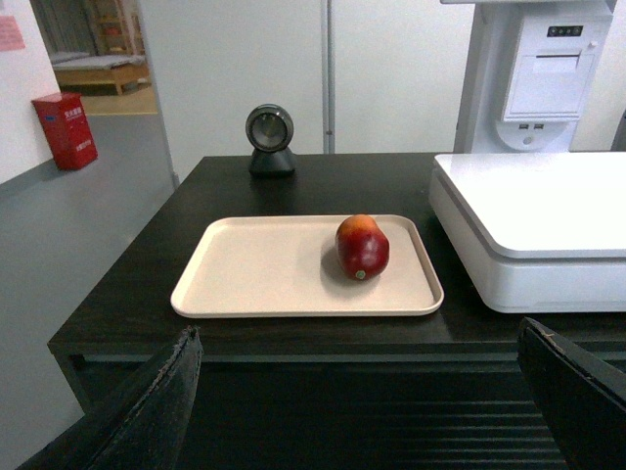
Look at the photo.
Input: Give the pixel coordinates of the mango.
Output: column 362, row 248
Input: Estimate the camera's range to the point at column 538, row 383. (Unit: mm) Digits only.
Output: 91
Input: distance from camera to the point at column 492, row 57 (mm)? Digits only.
Output: 605
